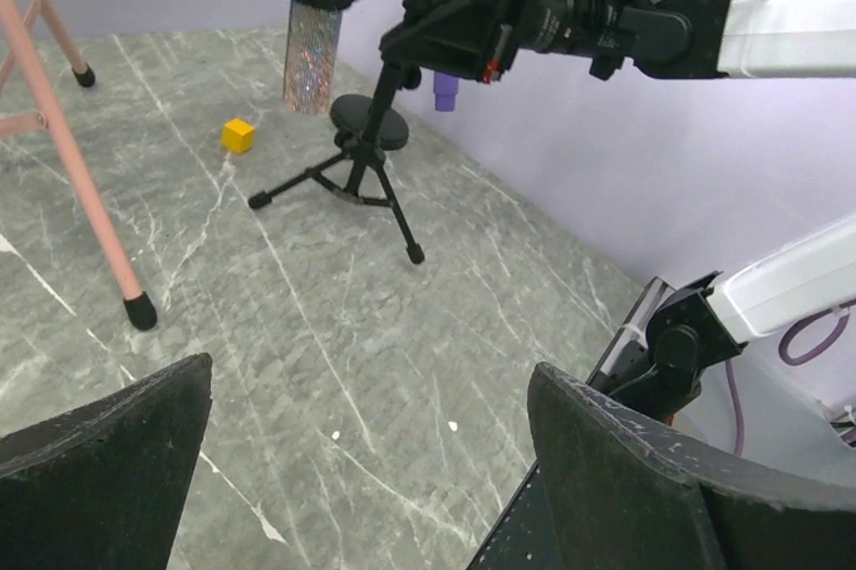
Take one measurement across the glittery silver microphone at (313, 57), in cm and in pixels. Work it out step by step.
True size ≈ 3.8 cm
Edges: (286, 55), (335, 59)
Apparent size = √((335 − 286)² + (59 − 55)²) = 49 px
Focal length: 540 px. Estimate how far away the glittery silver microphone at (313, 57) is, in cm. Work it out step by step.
Depth = focal length × true size ÷ apparent size = 540 × 3.8 ÷ 49 = 41.9 cm
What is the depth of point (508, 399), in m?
0.51
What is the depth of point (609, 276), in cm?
73.5
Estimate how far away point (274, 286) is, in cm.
49.5
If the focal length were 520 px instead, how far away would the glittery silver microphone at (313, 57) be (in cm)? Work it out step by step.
Depth = focal length × true size ÷ apparent size = 520 × 3.8 ÷ 49 = 40.3 cm
